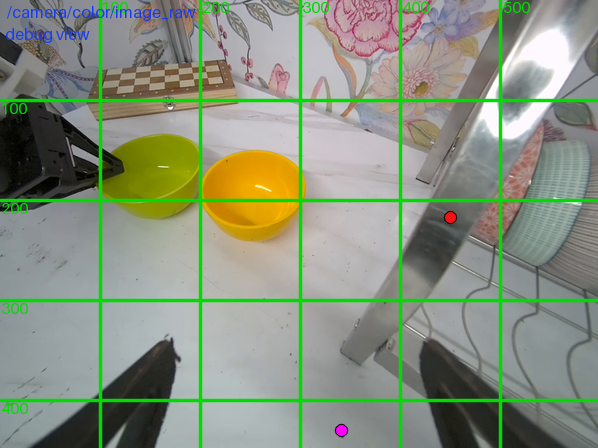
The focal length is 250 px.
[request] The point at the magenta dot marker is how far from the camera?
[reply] 7.9 inches
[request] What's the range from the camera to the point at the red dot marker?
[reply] 4.3 inches
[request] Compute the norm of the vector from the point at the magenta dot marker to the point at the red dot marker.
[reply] 7.1 inches
